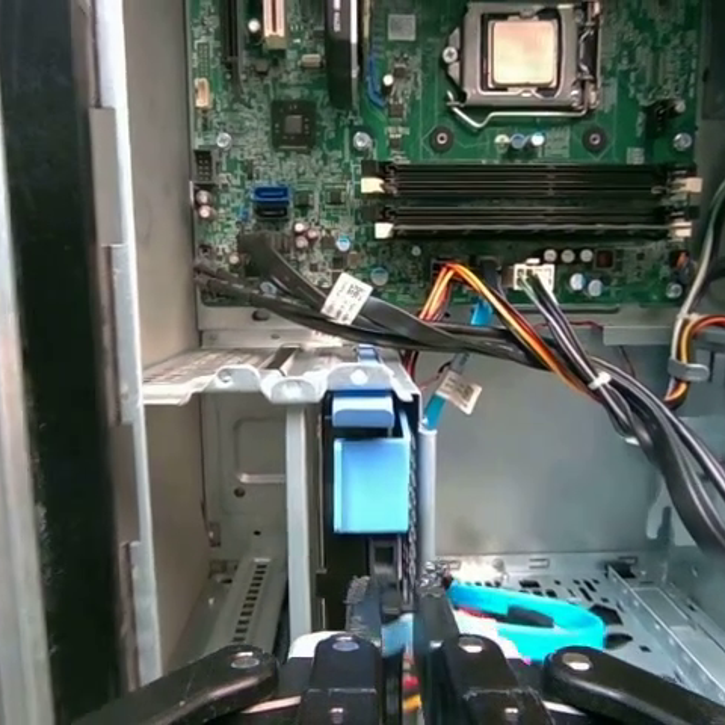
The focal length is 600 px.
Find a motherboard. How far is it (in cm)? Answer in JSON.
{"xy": [399, 136], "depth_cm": 28.5}
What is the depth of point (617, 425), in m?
0.26
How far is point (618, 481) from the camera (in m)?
0.34
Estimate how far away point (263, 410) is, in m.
0.32
